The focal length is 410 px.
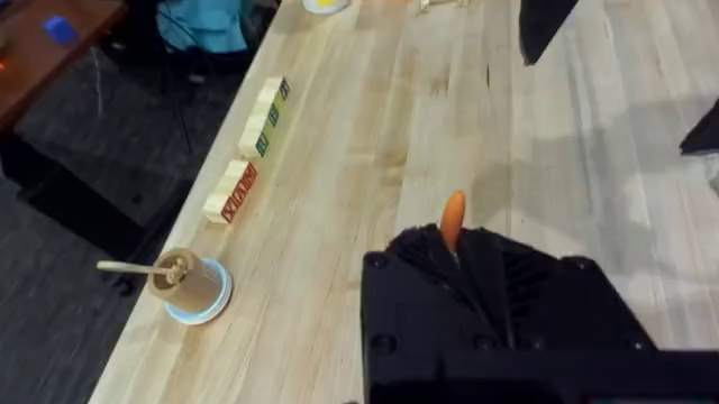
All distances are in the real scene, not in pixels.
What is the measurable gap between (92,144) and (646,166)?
237.2cm

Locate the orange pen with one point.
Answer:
[452, 218]

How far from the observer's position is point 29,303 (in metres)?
1.632

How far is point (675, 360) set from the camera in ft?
0.346

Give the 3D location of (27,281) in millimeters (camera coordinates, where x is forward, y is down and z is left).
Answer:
(1697, 312, 1365)

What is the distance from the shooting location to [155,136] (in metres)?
2.048

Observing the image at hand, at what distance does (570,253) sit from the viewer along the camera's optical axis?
451mm

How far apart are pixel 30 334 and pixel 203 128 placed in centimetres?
109.7

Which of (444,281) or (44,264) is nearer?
(444,281)

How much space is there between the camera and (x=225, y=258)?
21.03 inches

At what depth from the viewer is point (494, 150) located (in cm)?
54.5

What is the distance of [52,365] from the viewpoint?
146.3 cm

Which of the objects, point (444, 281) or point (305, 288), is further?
point (305, 288)

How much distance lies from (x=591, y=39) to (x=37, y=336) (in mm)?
1957

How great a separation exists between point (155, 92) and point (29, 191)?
1.230 meters

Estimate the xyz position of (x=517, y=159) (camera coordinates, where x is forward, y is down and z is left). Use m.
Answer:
(0.531, -0.060, -0.209)

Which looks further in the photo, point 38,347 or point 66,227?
point 38,347

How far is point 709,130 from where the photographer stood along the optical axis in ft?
0.718
